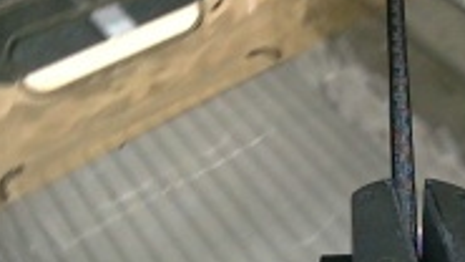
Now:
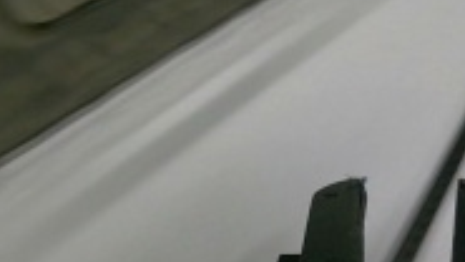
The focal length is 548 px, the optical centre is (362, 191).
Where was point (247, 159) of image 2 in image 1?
out of view
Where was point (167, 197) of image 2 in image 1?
out of view
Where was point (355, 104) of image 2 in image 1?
out of view
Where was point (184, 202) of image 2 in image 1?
out of view
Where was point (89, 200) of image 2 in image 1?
out of view
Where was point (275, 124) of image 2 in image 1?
out of view
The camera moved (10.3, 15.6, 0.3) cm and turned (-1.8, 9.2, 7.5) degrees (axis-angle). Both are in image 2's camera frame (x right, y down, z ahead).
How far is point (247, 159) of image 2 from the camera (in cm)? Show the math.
Same point in image 1: out of view, so can't triangulate
Estimated depth ≈ 16.4 cm
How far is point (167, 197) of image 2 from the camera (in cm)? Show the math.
Same point in image 1: out of view, so can't triangulate
Estimated depth ≈ 15.4 cm
